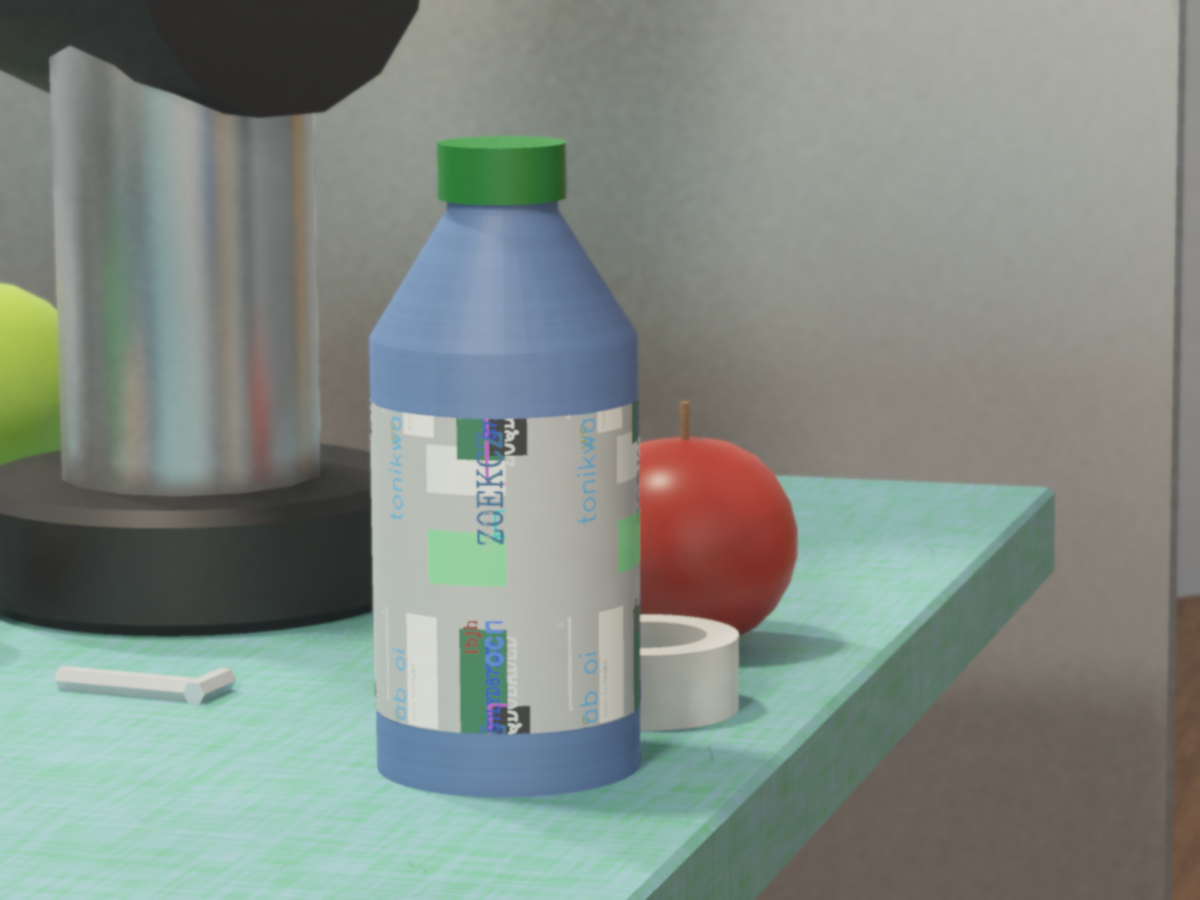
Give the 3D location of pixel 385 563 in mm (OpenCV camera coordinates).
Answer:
(-50, 26, 941)

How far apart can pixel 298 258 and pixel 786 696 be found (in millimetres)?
203

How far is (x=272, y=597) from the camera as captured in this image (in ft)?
3.636

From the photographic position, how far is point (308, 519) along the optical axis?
111.0 cm

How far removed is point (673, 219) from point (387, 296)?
12.0cm

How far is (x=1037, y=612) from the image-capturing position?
1.531m

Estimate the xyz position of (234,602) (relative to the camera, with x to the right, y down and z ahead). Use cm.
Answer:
(-10.0, 4.2, 110.5)

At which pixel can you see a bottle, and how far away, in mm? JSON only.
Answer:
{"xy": [505, 495], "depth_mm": 922}

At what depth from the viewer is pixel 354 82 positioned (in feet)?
3.659

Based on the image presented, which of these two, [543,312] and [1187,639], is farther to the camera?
[1187,639]

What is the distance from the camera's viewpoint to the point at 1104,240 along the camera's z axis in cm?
150.1

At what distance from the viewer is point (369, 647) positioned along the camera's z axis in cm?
109.3

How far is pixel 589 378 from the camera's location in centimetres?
92.5

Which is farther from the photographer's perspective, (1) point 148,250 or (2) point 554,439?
(1) point 148,250

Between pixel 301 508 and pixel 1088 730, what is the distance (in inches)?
19.94

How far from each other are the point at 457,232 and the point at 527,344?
0.110 feet

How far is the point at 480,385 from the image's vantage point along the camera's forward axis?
0.918m

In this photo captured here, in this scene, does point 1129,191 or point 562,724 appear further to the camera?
point 1129,191
